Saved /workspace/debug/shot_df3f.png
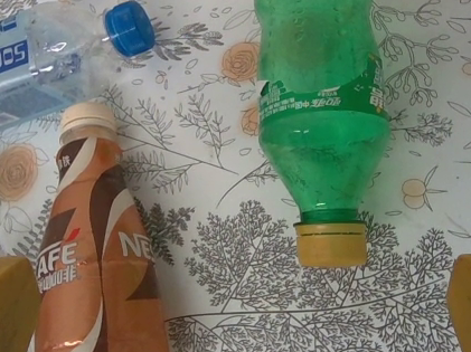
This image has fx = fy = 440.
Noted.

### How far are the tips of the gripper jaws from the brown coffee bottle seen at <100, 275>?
The fingertips are 5.1 inches from the brown coffee bottle seen at <100, 275>.

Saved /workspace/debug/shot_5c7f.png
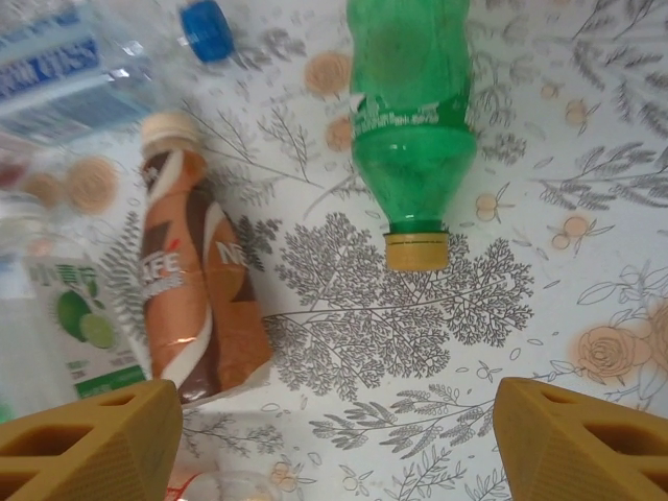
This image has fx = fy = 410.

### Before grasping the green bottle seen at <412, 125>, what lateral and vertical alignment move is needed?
1.3 inches to the right and 1.6 inches up, then it's aligned.

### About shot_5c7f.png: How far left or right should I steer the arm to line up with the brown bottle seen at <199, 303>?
2.6 inches to the left.

